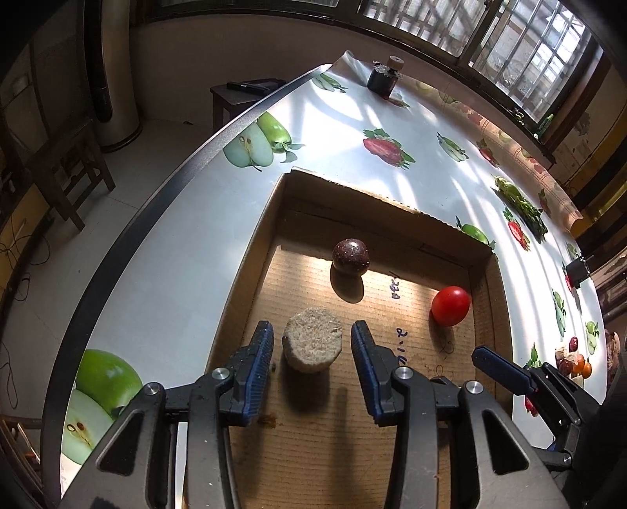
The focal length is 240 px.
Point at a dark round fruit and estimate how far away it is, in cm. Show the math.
Position in the image: (351, 259)
Edges: (350, 238), (350, 275)
Span in pixels = 275 - 238 = 37 px
Actual span ≈ 2.4 cm
Distance from the camera = focal length · actual span / span in pixels = 240 · 2.4 / 37 = 15.6 cm
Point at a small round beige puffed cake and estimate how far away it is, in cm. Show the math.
Position in the image: (312, 334)
Edges: (281, 340), (341, 340)
Span in pixels = 341 - 281 = 60 px
Actual span ≈ 3.0 cm
Distance from the camera = focal length · actual span / span in pixels = 240 · 3.0 / 60 = 12.0 cm
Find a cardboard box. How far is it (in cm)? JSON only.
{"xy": [314, 448], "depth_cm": 11.0}
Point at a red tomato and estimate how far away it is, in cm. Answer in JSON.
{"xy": [451, 303], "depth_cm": 15.1}
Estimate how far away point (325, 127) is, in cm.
26.6
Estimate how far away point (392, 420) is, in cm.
6.4
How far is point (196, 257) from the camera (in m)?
0.141
